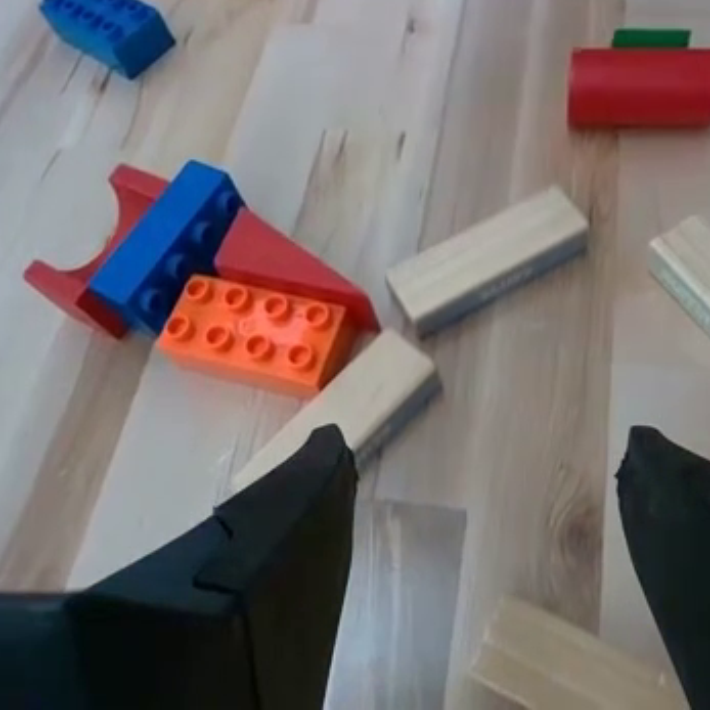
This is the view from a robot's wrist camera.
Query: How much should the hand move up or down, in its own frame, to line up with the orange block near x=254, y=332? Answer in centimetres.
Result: 2.0 centimetres down
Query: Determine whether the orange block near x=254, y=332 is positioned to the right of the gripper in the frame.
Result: No
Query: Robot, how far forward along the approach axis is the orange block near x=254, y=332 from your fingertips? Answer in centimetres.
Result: 12.7 centimetres
